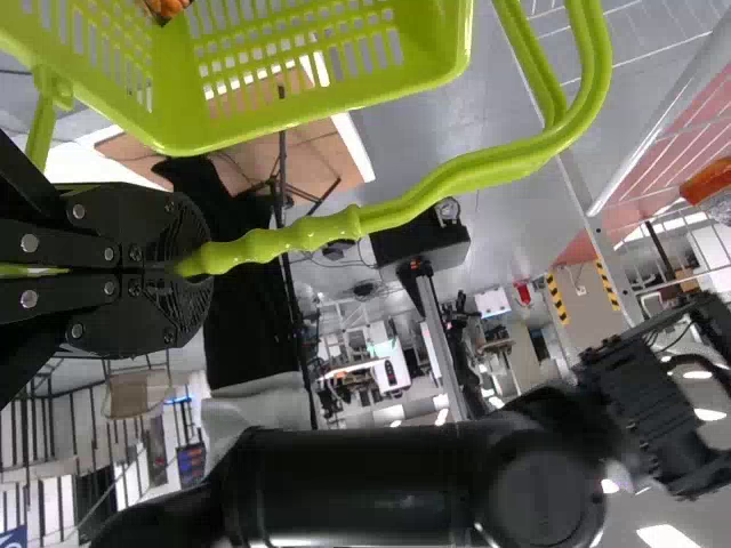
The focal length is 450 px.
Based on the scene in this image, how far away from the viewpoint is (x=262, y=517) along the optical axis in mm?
278

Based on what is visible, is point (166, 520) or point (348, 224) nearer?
point (348, 224)

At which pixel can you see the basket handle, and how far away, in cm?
(344, 226), 19.0 cm

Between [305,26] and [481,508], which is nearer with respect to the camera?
[481,508]

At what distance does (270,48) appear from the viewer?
360mm

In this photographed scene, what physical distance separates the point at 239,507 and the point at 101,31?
0.32 m

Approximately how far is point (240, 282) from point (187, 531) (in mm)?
1263

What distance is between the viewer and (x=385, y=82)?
13.25 inches

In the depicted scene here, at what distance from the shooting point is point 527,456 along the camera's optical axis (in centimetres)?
25.8

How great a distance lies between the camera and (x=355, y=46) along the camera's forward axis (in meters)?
0.35

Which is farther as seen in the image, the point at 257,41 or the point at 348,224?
the point at 257,41

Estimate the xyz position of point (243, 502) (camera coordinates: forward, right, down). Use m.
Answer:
(0.281, -0.076, 0.148)

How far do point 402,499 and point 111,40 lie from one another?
35.2 cm

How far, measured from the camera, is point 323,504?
274mm

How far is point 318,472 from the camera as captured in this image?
282 mm

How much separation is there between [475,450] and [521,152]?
0.18 metres

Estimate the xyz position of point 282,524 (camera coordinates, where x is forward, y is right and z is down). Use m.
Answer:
(0.276, -0.051, 0.158)

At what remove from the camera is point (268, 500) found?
27.9cm
